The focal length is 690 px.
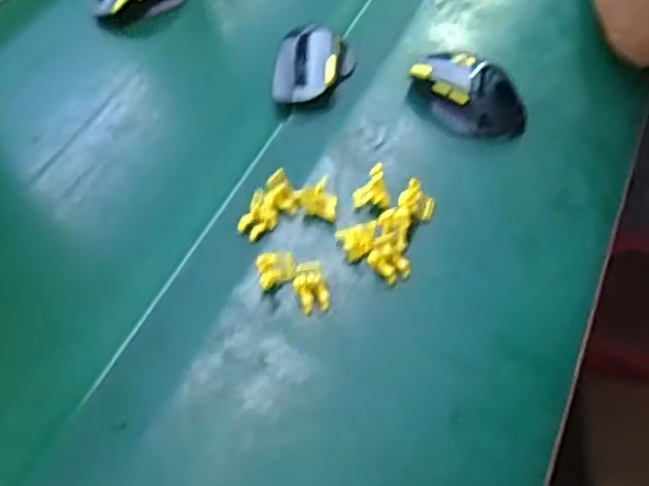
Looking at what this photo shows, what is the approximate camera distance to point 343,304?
1.704 feet

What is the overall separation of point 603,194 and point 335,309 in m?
0.243

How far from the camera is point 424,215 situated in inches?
21.98

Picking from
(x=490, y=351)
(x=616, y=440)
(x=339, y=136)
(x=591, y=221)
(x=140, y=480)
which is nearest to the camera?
(x=140, y=480)

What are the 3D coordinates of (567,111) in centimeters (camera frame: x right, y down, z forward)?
(22.5, -12.2, 64.0)

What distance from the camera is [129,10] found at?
745mm

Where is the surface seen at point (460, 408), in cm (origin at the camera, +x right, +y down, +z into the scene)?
(9.2, 11.2, 47.0)

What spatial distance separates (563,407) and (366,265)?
175 millimetres

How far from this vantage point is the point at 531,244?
542 millimetres

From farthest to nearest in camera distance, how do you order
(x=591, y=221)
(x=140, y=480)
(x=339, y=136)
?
(x=339, y=136) → (x=591, y=221) → (x=140, y=480)

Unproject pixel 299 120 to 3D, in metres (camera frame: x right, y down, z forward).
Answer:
(-0.023, -0.113, 0.638)

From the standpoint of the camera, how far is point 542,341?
49.1cm

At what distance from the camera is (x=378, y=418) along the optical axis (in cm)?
46.9

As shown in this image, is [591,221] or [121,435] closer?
[121,435]

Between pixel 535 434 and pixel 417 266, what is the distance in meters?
0.152

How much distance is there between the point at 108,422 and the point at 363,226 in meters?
0.232

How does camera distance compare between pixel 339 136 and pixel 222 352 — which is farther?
pixel 339 136

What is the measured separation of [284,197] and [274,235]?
1.29 inches

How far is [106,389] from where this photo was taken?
487mm

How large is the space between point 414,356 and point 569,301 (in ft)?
0.402

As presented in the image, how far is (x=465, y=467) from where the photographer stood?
0.448 m

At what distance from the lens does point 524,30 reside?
28.74 inches
